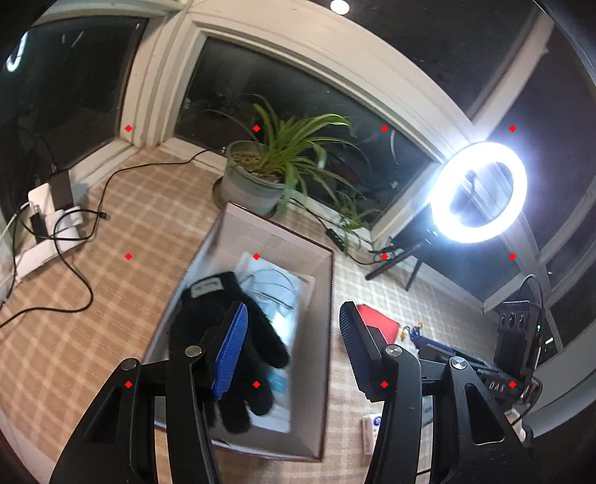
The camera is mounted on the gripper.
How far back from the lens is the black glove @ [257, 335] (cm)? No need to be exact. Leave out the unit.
23
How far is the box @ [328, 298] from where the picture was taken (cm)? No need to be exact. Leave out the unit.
30
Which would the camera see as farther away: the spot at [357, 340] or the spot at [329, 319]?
spot at [329, 319]
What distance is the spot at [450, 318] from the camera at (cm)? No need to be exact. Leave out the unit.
65
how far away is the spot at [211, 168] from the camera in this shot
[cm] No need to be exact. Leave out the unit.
51
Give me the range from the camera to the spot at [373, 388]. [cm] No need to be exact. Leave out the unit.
7
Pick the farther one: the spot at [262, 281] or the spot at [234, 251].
spot at [234, 251]
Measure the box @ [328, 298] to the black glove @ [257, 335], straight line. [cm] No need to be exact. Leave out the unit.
11
